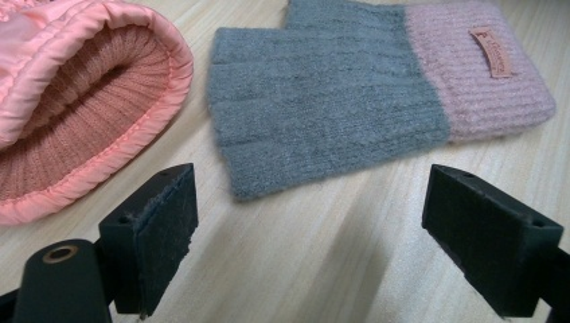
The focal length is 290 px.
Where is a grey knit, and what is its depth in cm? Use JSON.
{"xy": [326, 106], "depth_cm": 13.7}
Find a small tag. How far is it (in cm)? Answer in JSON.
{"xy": [491, 45], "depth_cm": 15.5}
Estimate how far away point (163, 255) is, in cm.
7.1
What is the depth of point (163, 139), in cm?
13.2
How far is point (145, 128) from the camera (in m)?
0.122
